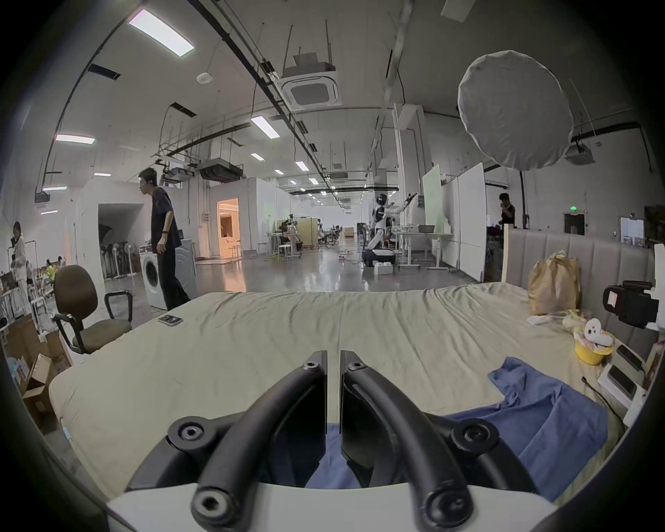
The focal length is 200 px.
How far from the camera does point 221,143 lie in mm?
5461

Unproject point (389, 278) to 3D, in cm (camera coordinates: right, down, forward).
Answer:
(93.9, 20.1, 319.6)

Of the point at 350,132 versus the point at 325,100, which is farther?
the point at 350,132

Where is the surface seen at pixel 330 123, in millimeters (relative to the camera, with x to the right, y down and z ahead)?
(-72, -4998, 5730)

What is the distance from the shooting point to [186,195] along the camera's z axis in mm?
5818

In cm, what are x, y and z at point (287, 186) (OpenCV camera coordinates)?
(-182.7, -325.4, 747.4)

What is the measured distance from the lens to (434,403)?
302 millimetres

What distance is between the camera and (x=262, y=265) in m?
5.023

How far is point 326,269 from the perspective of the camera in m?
4.199

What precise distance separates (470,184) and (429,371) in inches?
127.11

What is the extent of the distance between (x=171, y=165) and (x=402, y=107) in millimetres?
7436

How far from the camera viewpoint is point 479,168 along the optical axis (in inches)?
80.74

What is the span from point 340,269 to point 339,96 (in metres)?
3.423

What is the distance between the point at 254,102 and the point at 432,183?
4594 millimetres

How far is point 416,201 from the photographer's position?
5.281 meters

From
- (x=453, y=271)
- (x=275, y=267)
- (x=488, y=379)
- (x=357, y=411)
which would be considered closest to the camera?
(x=357, y=411)

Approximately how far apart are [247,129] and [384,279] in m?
6.346

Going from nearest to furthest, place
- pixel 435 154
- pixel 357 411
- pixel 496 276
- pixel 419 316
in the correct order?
pixel 357 411
pixel 419 316
pixel 496 276
pixel 435 154

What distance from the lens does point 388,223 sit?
4.171 metres

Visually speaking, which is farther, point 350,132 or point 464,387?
point 350,132

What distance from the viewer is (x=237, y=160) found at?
6304 mm

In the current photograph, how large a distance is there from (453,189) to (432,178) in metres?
0.688
